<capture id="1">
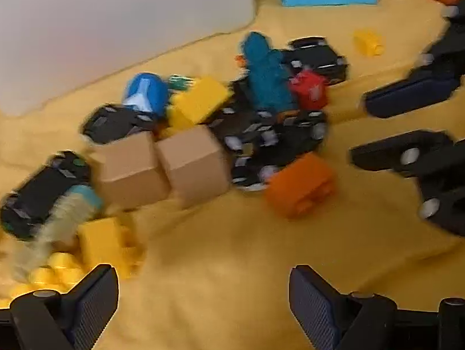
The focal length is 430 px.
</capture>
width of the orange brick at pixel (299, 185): 2.6 cm.
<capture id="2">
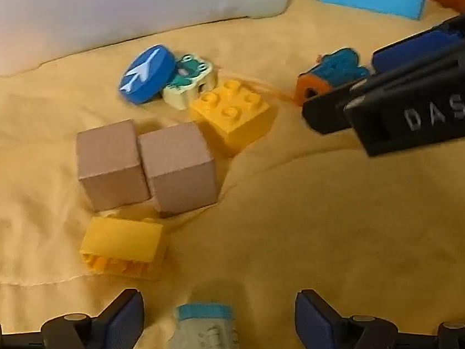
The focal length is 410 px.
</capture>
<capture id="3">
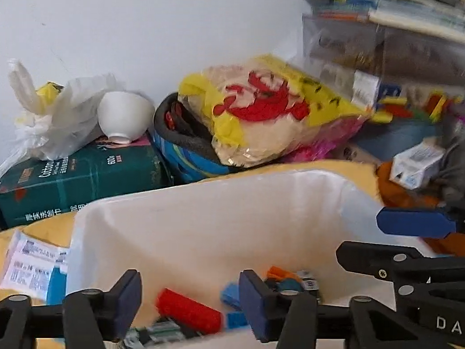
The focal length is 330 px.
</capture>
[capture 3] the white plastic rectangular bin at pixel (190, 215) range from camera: 32.0 cm.
